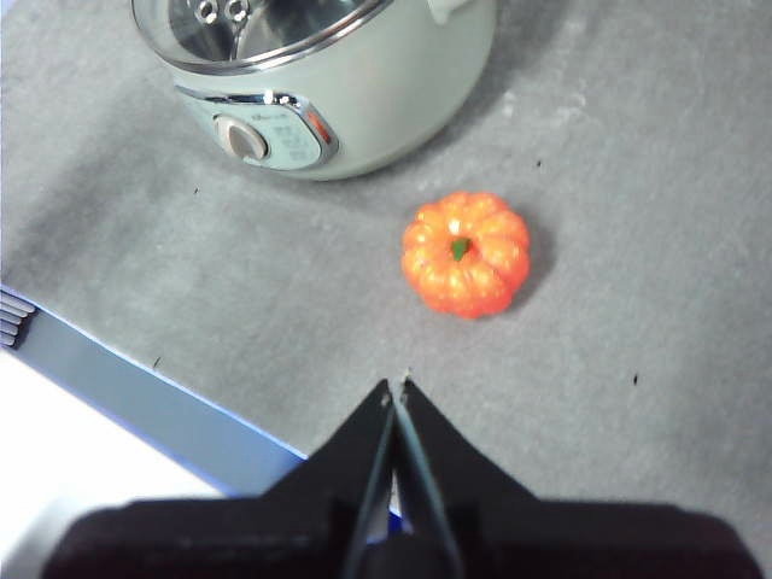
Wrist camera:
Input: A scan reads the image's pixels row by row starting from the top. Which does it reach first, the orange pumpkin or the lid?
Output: the lid
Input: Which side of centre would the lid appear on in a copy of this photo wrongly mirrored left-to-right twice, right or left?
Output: left
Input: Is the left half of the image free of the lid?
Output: no
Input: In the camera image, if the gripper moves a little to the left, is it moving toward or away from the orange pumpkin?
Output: away from
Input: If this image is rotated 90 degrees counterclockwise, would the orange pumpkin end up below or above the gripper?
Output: above
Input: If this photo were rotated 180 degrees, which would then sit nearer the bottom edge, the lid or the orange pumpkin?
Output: the lid
